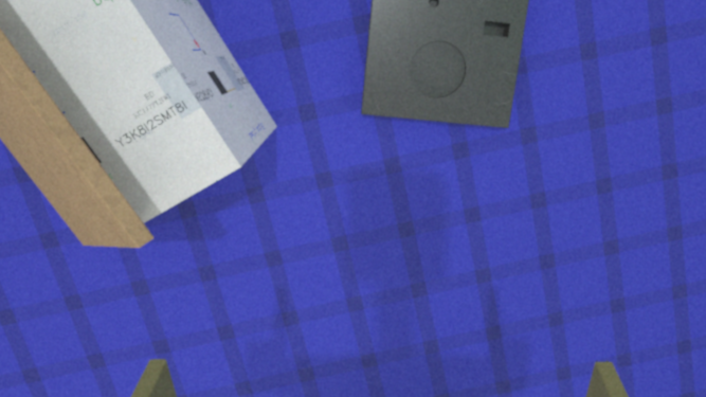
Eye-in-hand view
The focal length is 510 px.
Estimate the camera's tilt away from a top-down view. 18°.
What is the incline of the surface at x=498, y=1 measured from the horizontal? 0°.
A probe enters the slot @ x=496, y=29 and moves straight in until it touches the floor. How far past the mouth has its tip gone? 11 mm.
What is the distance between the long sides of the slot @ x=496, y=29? 7 mm.
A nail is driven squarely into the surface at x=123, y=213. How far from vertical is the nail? 38°.
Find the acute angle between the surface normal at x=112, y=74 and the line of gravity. 0°.
